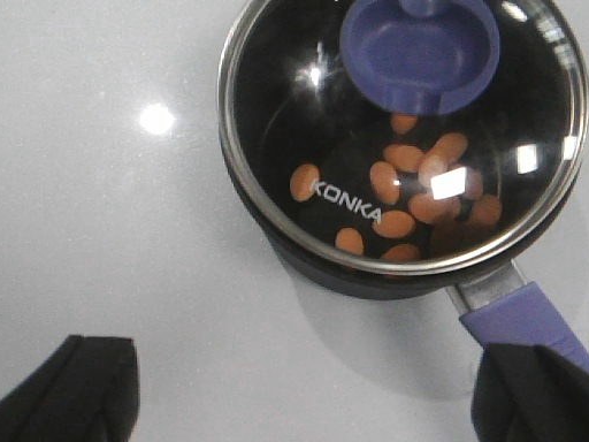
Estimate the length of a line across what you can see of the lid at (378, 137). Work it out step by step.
Physical size: about 16.5 cm
Edge pixels: (222, 137), (583, 137)
Apparent size = 583 - 222 = 361 px
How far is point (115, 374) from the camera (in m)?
0.093
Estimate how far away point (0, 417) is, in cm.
8.1
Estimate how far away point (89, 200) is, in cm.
35.3
